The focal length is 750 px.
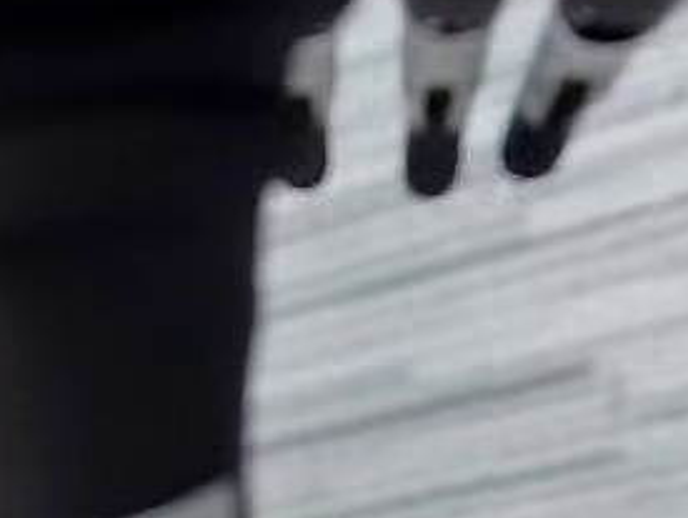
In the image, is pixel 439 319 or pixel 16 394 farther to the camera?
pixel 439 319

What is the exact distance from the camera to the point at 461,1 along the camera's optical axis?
0.355ft

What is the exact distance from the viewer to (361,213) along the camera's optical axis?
74.5 centimetres

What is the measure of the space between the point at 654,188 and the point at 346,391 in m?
0.311

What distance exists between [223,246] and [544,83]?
0.140 m

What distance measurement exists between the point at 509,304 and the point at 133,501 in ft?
2.057

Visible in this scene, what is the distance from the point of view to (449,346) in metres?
0.661

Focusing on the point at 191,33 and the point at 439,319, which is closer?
the point at 191,33

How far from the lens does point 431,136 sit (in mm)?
171

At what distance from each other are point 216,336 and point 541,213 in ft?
2.131

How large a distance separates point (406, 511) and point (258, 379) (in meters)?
0.195

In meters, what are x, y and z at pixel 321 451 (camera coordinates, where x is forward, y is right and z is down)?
(0.670, -0.021, 0.175)

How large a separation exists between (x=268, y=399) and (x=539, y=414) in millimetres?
252

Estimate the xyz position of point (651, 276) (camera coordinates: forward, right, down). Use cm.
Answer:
(62.2, 24.7, 1.6)

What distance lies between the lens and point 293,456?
678mm

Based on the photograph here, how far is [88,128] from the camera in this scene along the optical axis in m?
0.043

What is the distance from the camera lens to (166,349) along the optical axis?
0.161 feet

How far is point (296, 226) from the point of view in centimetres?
76.8

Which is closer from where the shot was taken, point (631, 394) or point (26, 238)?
point (26, 238)

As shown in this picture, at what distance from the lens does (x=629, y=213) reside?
647mm

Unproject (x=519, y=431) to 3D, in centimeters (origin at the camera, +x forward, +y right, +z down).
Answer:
(61.3, 14.3, 14.2)
